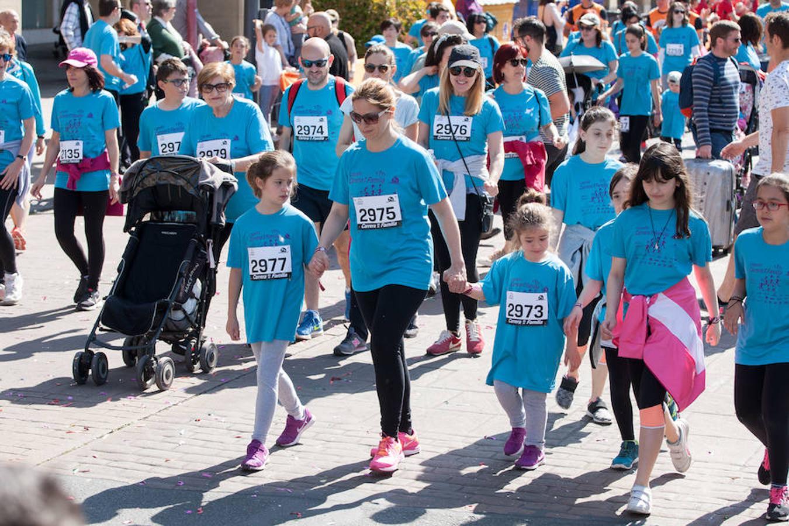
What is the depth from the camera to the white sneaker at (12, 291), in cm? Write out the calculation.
Opposite edges: (11, 273), (11, 305)
Actual span parallel to the image plane ≈ 23.4 cm
Apparent span = 305 − 273 = 32 px
Focal length ≈ 2030 px
Depth = focal length × actual span / apparent span = 2030 × 23.4 / 32 = 1484.4 cm
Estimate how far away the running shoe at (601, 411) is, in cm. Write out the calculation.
Opposite edges: (600, 397), (600, 425)
Actual span parallel to the image plane ≈ 14.2 cm
Apparent span = 425 − 397 = 28 px
Depth = focal length × actual span / apparent span = 2030 × 14.2 / 28 = 1029.5 cm
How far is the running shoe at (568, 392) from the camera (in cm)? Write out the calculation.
Opposite edges: (571, 377), (561, 408)
Actual span parallel to the image plane ≈ 17.4 cm
Apparent span = √((571 − 561)² + (408 − 377)²) = 33 px
Depth = focal length × actual span / apparent span = 2030 × 17.4 / 33 = 1070.4 cm
